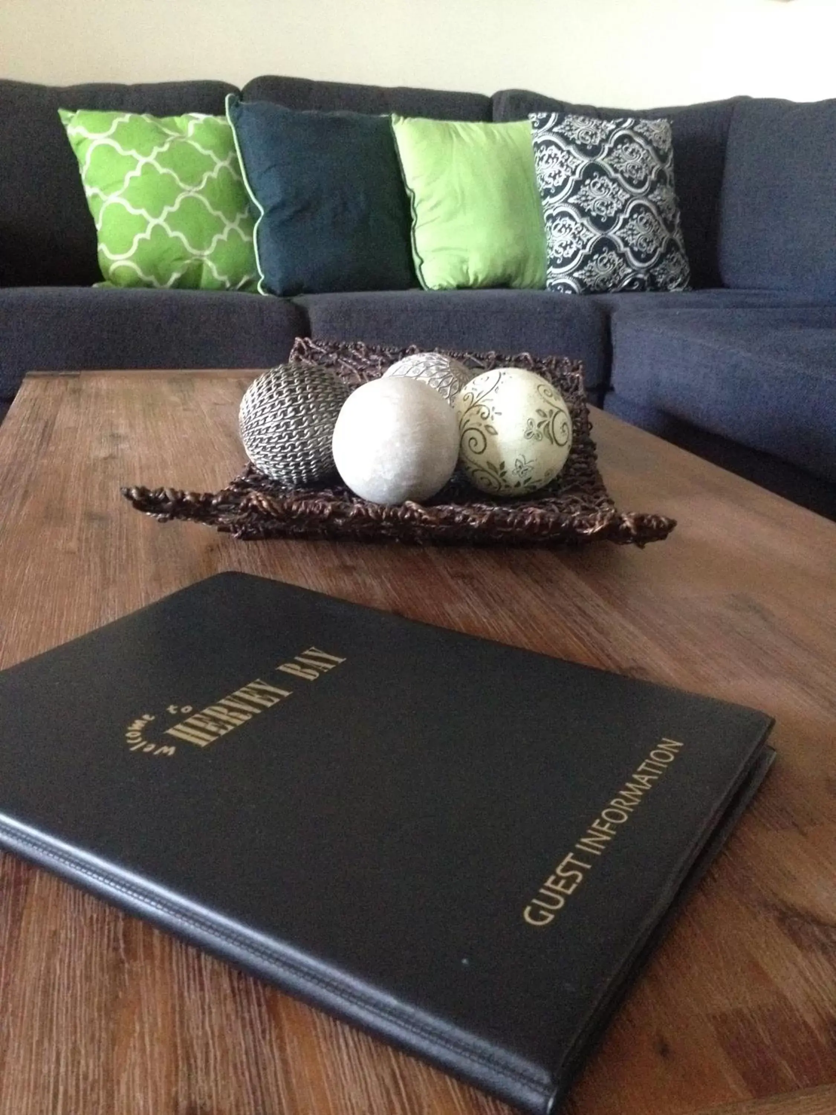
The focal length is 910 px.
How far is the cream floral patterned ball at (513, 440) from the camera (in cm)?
74.4
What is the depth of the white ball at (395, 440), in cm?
69.5
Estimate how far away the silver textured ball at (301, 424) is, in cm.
75.8
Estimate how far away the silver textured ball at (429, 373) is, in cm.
85.7
